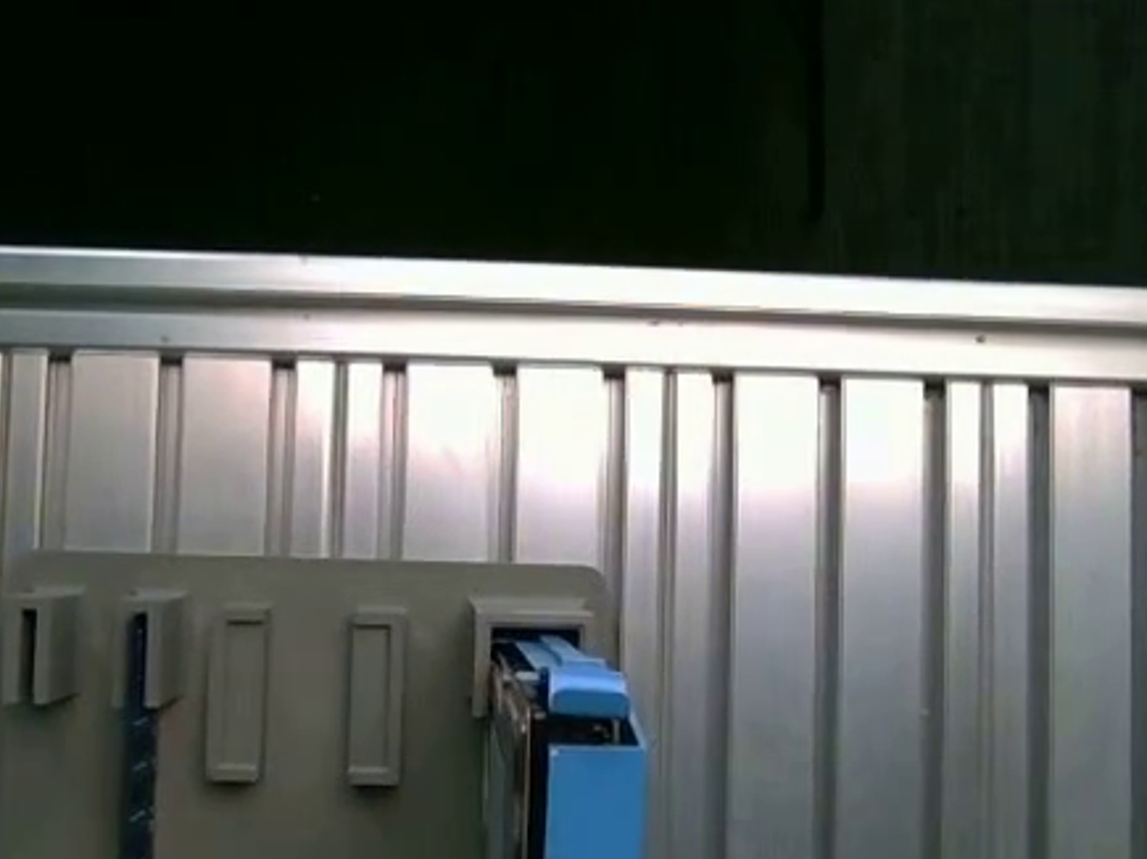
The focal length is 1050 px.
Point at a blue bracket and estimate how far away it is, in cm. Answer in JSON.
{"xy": [594, 783], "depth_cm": 21.5}
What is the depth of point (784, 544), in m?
0.378
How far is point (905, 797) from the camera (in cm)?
37.5
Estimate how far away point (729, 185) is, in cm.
119.6
